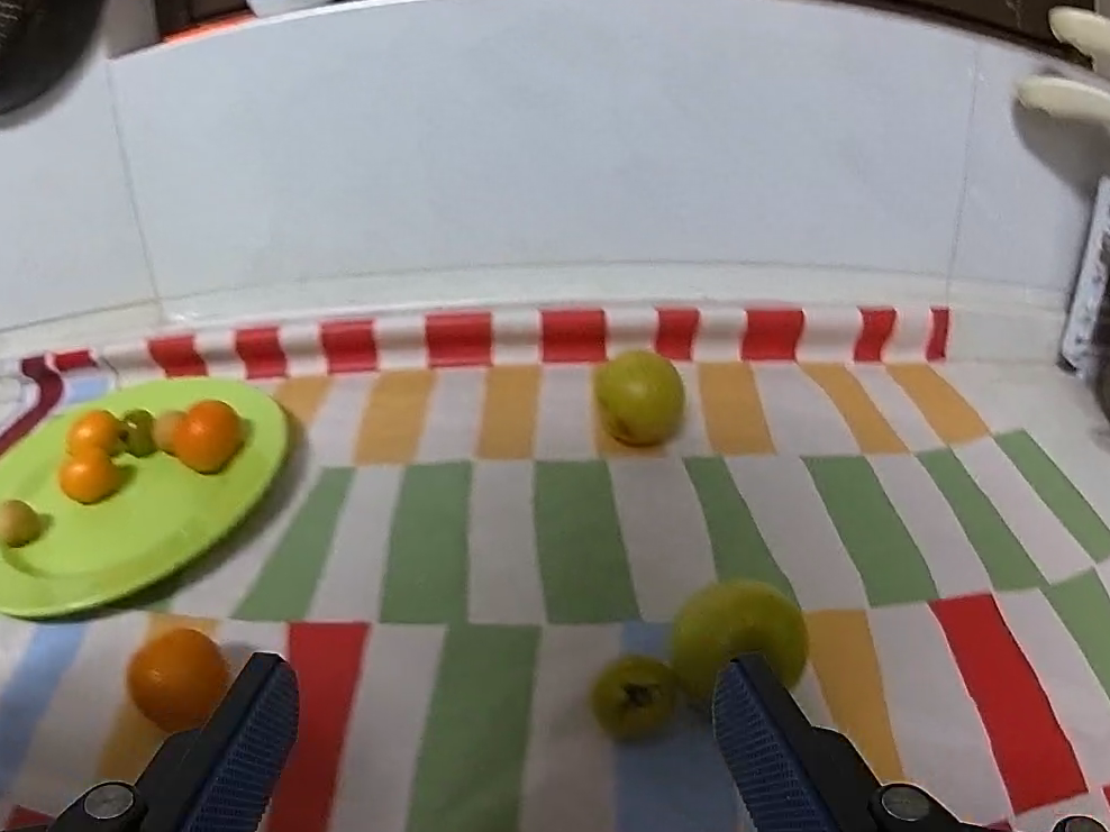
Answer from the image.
Can I get the width of the small green fruit @ (637, 691)? A rough figure will do. In reality, the small green fruit @ (637, 691) is 1 in wide.
distance camera the small green fruit @ (637, 691)
A rough figure will do. The camera is separated from the small green fruit @ (637, 691) by 9 in.
